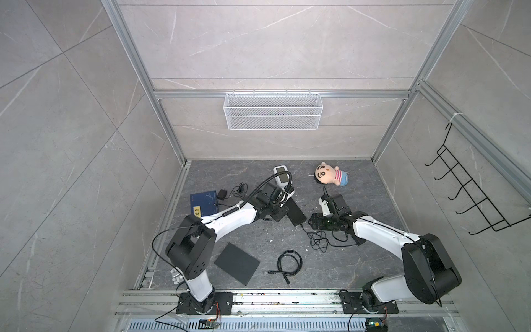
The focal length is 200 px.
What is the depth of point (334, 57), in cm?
83.1
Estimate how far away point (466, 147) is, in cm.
70.3
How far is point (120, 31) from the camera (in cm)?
73.9
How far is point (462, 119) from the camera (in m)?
0.693
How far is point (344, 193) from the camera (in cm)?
108.0
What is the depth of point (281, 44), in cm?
79.3
